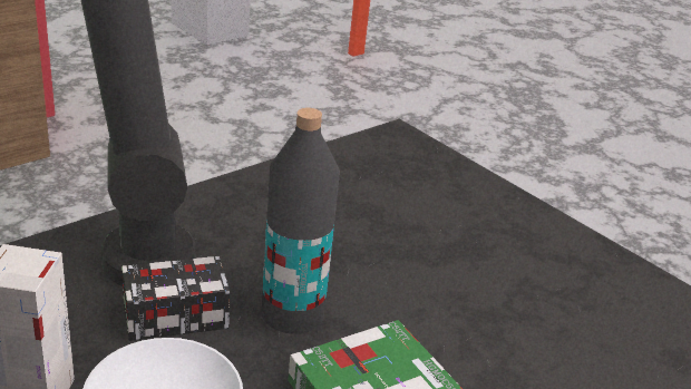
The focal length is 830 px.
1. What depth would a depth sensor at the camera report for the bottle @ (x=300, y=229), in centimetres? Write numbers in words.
one hundred three centimetres
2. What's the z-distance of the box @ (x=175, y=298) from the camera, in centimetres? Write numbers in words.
one hundred six centimetres
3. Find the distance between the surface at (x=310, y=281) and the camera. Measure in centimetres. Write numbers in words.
one hundred eight centimetres
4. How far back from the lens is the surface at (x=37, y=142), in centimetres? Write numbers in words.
two hundred seventy-one centimetres
